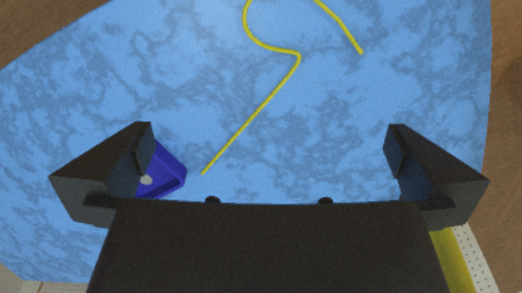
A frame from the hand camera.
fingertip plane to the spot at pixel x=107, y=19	24.0 centimetres.
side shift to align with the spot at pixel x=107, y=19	Left: 20.1 centimetres.
